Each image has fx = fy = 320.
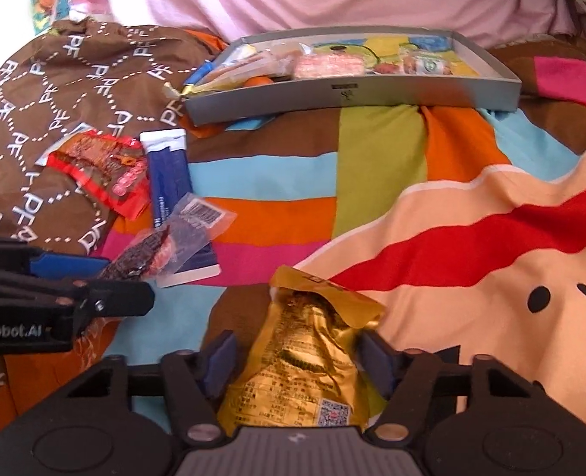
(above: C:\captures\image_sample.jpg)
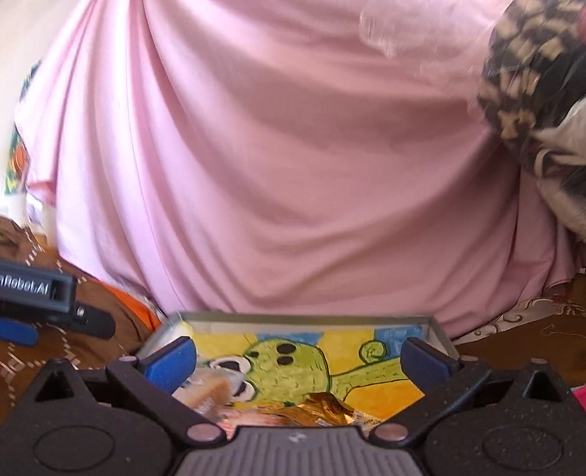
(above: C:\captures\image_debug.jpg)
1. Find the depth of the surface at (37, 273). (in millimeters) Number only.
110
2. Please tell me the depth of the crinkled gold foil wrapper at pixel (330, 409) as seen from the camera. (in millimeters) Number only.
232
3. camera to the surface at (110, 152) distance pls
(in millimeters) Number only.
436
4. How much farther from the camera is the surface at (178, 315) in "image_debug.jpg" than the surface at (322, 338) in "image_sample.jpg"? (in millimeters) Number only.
286
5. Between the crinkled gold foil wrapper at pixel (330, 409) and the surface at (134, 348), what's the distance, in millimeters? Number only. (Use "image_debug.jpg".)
241
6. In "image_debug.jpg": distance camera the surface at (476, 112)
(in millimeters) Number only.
318
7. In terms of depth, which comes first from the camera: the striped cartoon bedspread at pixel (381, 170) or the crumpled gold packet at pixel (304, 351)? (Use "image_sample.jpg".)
crumpled gold packet
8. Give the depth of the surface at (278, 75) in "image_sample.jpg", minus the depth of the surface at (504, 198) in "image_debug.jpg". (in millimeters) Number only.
-128
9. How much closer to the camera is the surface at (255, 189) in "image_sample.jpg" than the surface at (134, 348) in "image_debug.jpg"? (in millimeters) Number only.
79
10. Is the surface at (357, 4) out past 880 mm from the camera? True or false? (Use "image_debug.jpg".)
false
